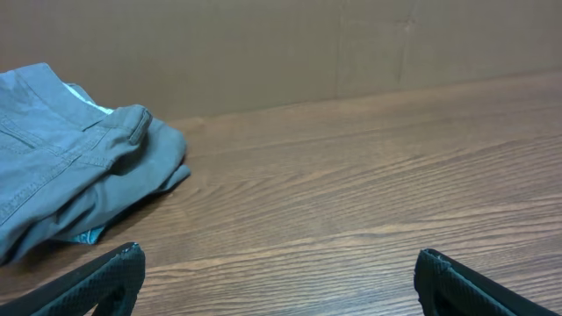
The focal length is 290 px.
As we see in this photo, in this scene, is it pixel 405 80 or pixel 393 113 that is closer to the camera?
pixel 393 113

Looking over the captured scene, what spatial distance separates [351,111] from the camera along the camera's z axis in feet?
1.889

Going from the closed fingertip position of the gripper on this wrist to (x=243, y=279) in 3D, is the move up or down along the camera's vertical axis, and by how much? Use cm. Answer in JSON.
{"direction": "down", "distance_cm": 8.3}

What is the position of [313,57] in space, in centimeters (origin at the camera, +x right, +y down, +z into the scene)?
(6.2, -20.5, 57.7)

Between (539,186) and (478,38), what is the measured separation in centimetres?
40.7

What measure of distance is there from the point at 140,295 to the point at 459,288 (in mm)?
282

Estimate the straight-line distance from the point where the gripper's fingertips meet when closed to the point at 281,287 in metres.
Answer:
0.191

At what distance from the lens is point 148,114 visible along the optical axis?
1.237 ft

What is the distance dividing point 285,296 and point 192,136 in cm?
36.1

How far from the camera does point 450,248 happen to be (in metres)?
0.288

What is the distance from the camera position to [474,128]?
19.10 inches

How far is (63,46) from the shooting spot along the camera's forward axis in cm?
49.3

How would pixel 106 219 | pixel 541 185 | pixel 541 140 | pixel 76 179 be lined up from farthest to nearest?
1. pixel 541 140
2. pixel 541 185
3. pixel 106 219
4. pixel 76 179

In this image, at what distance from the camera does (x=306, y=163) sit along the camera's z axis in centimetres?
43.3

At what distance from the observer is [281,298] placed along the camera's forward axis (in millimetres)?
256

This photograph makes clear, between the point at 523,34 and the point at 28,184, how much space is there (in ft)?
2.978

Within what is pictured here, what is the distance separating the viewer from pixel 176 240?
0.321 m

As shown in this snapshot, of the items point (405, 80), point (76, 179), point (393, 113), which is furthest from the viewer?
point (405, 80)

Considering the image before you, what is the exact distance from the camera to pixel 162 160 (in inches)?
15.72

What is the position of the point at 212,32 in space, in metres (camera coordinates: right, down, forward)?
(-0.127, -0.231, 0.522)

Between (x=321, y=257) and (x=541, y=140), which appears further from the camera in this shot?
(x=541, y=140)

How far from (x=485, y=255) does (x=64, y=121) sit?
19.98 inches

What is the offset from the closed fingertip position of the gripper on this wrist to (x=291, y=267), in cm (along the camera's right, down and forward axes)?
(1.1, 7.4, 18.8)

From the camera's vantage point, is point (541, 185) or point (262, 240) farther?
point (541, 185)

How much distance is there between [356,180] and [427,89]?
1.266 ft

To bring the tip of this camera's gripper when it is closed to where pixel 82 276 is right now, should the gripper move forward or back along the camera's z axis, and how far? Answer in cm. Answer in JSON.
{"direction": "back", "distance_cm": 2.7}

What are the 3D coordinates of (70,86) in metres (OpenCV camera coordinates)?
(-0.313, -0.107, 0.417)
